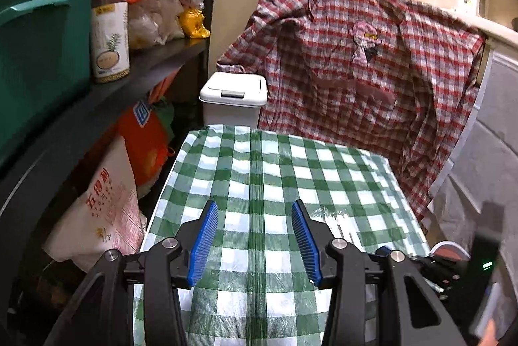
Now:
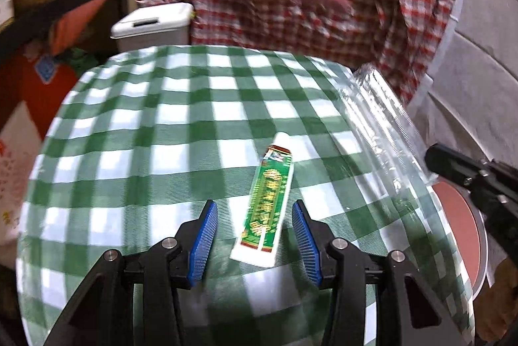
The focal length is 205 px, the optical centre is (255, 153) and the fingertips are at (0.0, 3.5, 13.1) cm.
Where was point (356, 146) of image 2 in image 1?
[383, 225]
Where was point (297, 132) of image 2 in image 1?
[348, 215]
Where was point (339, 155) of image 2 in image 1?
[371, 230]
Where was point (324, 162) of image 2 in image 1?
[362, 234]
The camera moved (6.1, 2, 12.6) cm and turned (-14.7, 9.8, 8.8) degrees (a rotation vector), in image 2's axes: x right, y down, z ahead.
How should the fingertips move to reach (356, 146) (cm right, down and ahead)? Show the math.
Match in image 1: (383, 225)
Lens distortion: too large to triangulate
Estimated depth: about 20.7 cm
Right of the camera: about 11.2 cm
Down from the camera: about -0.8 cm
From the fingertips = (right, down, depth) - fingertips = (11.2, -0.8, 20.7) - (0.0, 3.5, 13.1) = (11.2, -4.3, 7.6) cm
Between the fingers? no
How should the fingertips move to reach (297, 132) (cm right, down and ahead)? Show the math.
Match in image 1: (348, 215)
Lens distortion: too large to triangulate
Estimated depth: about 20.6 cm
Right of the camera = (x - centre x) * depth / focal length = (297 - 255) * 20.6 / 205 = 4.2 cm
Down from the camera = (y - centre y) * depth / focal length = (132 - 153) * 20.6 / 205 = -2.1 cm
From the fingertips = (right, down, depth) - fingertips = (4.2, -2.1, 20.6) - (0.0, 3.5, 13.1) = (4.2, -5.6, 7.5) cm
Between the fingers? no
